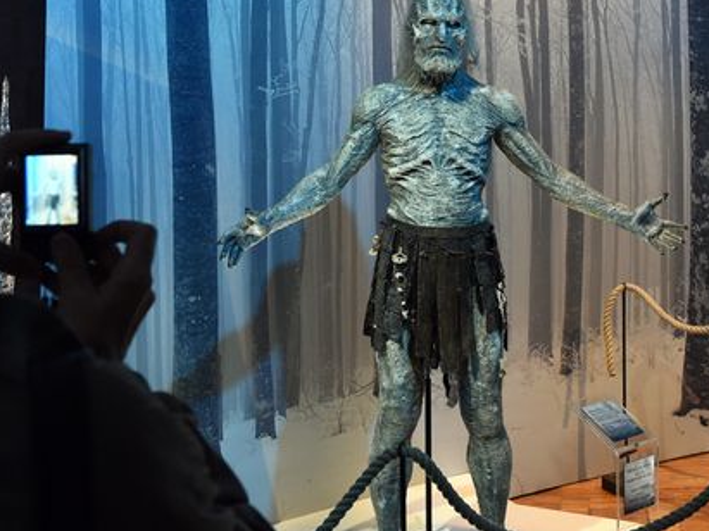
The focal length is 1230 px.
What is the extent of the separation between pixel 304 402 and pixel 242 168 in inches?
41.4

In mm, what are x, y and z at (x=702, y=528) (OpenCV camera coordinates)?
(1539, 1164, 5349)

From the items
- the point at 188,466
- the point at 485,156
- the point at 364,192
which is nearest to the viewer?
the point at 188,466

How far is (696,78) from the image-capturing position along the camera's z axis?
21.0 ft

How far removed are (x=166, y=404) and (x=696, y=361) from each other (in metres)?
5.93

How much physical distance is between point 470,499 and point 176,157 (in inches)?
85.7

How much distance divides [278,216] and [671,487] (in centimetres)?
281

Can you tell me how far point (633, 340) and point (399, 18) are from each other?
2125 millimetres

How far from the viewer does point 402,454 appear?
3.19 m

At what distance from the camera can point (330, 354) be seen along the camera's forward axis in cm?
540

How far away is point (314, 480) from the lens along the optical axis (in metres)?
5.39

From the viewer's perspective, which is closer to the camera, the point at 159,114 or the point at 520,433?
the point at 159,114

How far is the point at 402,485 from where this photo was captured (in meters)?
3.51

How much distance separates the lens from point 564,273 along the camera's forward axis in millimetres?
6072

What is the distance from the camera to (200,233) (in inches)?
196

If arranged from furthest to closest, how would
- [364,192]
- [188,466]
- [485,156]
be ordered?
[364,192] → [485,156] → [188,466]

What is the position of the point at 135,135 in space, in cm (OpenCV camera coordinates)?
(-83, -50, 476)

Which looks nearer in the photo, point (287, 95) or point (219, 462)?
point (219, 462)

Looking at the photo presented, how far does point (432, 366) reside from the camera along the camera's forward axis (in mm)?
4530

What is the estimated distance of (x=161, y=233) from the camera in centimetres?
494

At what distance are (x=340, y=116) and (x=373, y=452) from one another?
1566mm

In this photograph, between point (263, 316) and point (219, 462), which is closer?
point (219, 462)

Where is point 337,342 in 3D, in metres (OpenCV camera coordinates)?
(-0.07, 0.34, 5.42)
